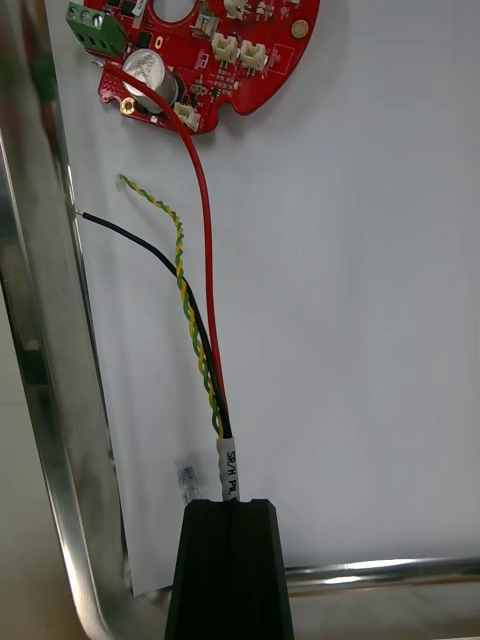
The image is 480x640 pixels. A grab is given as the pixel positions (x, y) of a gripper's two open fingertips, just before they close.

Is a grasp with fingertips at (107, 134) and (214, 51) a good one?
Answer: Yes

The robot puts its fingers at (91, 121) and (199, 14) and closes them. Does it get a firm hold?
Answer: Yes

